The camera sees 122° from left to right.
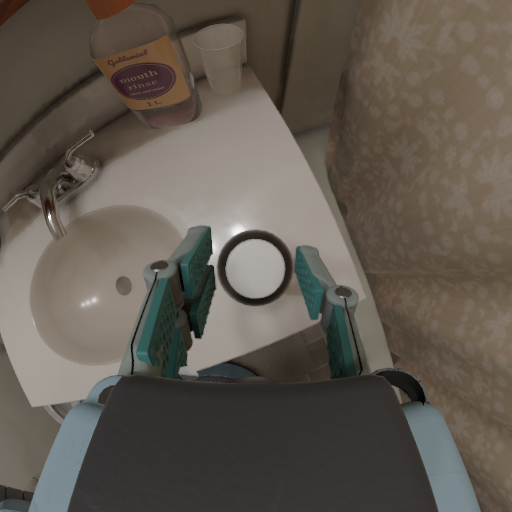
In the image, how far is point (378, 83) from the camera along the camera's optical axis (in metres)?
0.278

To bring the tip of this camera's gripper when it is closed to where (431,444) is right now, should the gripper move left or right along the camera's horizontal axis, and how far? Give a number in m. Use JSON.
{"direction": "right", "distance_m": 0.033}

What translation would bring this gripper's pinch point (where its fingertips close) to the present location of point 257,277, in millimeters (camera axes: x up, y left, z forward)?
(-2, -2, -2)

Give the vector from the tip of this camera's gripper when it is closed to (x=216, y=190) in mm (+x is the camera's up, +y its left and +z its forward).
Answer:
(106, 57, 206)

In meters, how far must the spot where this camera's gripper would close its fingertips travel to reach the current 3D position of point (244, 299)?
0.051

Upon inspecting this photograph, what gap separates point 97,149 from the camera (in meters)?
0.342

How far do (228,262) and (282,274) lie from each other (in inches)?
1.20

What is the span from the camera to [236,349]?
1.081 ft

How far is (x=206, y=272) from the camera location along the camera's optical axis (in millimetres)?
140

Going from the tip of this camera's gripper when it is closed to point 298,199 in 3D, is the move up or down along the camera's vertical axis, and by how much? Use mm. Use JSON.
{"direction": "up", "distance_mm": 92}

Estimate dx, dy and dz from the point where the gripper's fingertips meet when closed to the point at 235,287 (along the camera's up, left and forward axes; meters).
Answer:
(-0.008, 0.010, -0.002)

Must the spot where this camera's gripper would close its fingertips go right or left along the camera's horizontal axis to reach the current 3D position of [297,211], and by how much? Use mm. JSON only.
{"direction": "right", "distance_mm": 61}

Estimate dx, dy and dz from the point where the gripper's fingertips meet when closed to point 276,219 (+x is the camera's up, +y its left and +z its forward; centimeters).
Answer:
(6.2, -3.0, 20.5)

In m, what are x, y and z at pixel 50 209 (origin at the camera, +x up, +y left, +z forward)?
(0.070, 0.310, 0.263)

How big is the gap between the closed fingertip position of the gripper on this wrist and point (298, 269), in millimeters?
26

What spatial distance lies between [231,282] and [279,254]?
0.031 meters

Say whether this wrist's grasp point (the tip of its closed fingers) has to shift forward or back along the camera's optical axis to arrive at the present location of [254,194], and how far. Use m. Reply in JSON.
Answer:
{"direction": "forward", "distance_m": 0.206}

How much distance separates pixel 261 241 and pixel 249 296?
31 millimetres

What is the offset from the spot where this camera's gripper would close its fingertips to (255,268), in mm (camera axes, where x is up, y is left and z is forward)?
(3, -1, -1)

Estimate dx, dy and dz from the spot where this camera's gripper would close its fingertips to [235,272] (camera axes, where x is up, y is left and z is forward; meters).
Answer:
(0.001, 0.010, -0.002)
